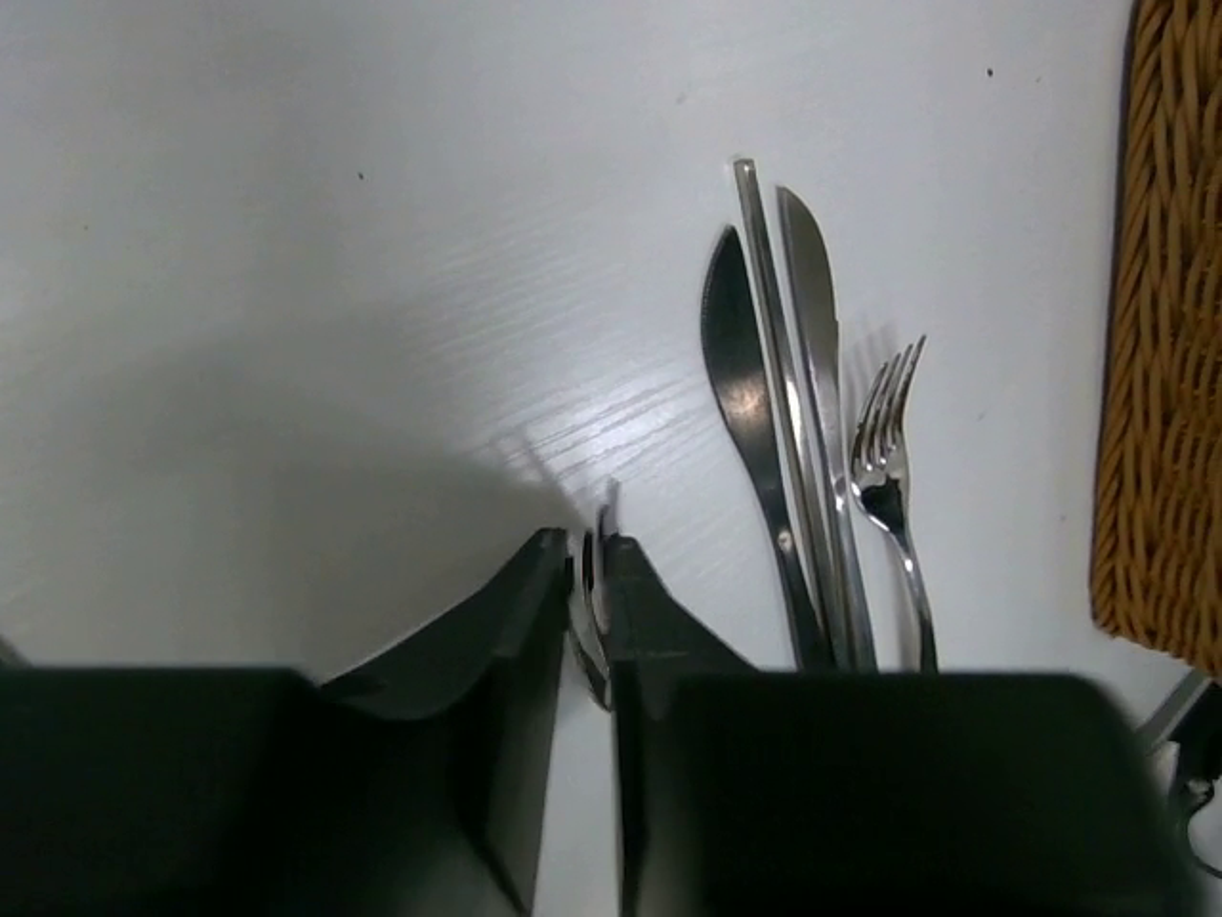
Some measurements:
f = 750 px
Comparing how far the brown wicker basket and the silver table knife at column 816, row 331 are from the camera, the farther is the brown wicker basket.
